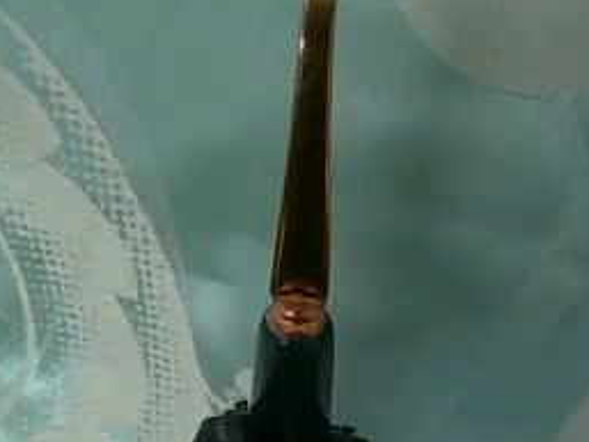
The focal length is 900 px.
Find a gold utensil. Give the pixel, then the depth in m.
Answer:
(308, 136), 0.119 m

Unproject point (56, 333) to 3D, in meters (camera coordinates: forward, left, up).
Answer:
(0.184, 0.049, -0.023)

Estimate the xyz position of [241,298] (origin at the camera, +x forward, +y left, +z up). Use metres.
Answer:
(0.166, 0.010, -0.015)

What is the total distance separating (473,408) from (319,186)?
63 mm

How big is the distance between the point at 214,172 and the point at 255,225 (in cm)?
1.1

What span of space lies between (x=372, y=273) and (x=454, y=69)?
38 mm

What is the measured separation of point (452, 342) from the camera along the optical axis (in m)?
0.156

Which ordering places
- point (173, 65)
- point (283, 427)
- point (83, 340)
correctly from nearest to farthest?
point (283, 427), point (173, 65), point (83, 340)

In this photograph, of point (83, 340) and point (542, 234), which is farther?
point (83, 340)

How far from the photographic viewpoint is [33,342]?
0.187m

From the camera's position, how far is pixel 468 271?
0.149 metres

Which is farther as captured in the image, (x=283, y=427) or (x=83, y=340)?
(x=83, y=340)

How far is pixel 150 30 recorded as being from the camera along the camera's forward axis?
14.6 centimetres

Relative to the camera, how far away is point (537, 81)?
0.131 metres

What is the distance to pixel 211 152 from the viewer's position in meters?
0.153

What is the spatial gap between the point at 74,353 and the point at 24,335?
0.037 ft

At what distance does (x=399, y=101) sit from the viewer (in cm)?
13.9

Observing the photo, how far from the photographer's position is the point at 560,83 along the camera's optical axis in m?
0.131
